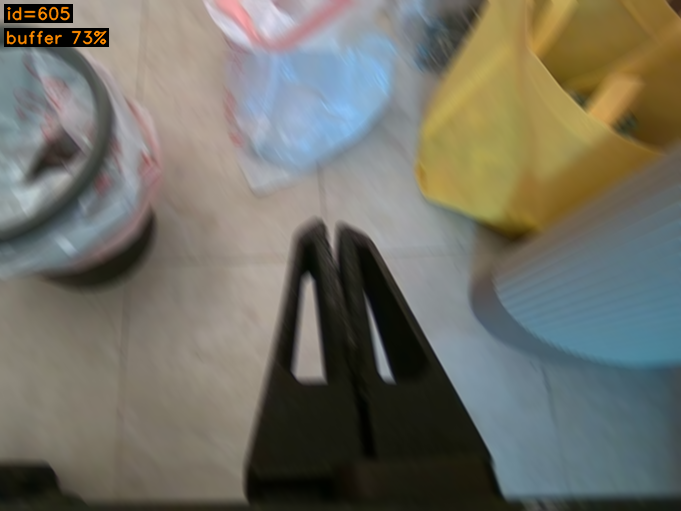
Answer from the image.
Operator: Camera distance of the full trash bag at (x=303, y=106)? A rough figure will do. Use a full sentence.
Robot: The z-distance from the camera to the full trash bag at (x=303, y=106) is 0.66 m.
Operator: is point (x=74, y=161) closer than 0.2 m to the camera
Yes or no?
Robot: No.
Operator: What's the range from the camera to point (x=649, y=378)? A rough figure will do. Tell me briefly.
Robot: The camera depth at point (x=649, y=378) is 0.70 m.
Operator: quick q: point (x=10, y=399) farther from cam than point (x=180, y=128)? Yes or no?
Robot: No.
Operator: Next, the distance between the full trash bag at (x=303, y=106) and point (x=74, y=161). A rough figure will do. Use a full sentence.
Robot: The 3D distance between the full trash bag at (x=303, y=106) and point (x=74, y=161) comes to 0.32 m.
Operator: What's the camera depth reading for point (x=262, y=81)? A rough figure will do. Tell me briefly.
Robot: The depth of point (x=262, y=81) is 0.64 m.
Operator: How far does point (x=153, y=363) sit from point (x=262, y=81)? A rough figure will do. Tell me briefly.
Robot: As the crow flies, point (x=262, y=81) to point (x=153, y=363) is 0.43 m.
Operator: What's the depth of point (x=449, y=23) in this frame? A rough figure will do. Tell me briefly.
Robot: From the lens, point (x=449, y=23) is about 0.77 m away.
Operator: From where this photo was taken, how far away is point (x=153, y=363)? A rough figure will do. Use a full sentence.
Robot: The distance from the camera to point (x=153, y=363) comes out to 0.61 m.
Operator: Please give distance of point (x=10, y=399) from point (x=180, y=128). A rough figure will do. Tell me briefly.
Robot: The 3D distance between point (x=10, y=399) and point (x=180, y=128) comes to 0.48 m.
